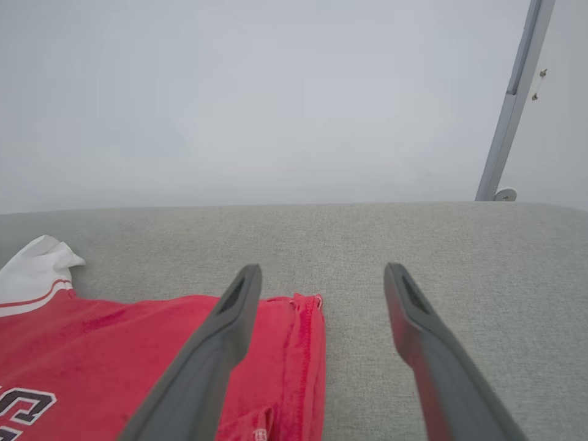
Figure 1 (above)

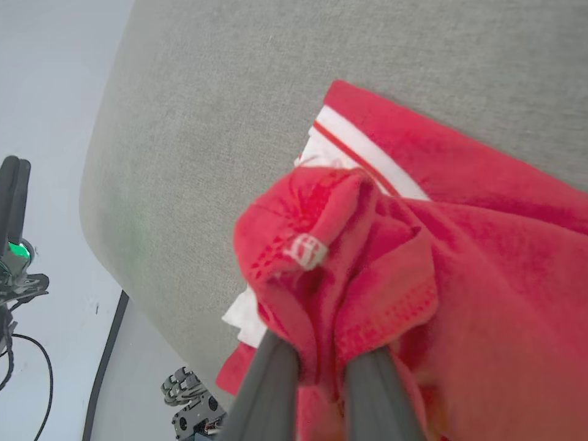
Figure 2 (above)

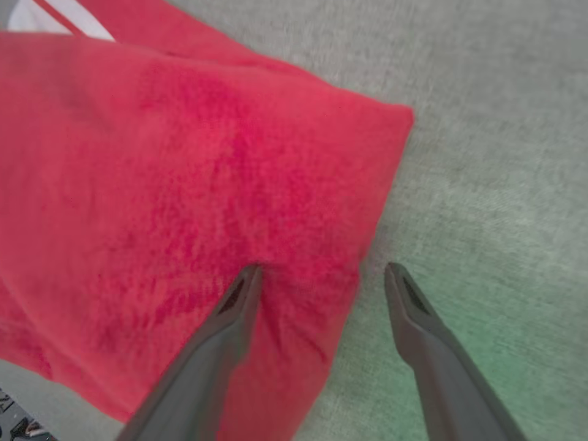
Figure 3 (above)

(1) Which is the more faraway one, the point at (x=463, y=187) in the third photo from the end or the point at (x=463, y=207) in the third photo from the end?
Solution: the point at (x=463, y=187) in the third photo from the end
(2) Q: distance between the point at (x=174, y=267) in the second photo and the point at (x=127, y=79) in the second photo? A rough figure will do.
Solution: roughly 0.29 m
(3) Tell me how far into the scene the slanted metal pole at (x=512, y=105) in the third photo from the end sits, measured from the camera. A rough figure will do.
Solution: roughly 0.49 m
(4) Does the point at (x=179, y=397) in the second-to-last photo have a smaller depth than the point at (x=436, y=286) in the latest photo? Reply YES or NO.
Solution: NO
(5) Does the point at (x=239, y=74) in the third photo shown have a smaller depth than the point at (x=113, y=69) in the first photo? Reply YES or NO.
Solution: YES
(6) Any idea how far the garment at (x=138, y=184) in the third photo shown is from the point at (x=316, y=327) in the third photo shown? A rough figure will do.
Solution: roughly 0.09 m
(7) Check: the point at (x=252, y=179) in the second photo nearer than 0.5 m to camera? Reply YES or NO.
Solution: YES
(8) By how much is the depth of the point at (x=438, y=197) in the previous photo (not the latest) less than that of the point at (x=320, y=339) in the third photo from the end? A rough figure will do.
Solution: 0.11 m
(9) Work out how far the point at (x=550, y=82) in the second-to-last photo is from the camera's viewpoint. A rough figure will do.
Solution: roughly 0.12 m
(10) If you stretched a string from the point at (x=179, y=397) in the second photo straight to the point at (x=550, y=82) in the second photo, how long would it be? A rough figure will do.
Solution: roughly 0.68 m
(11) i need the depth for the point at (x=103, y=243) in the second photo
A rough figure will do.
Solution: roughly 0.41 m
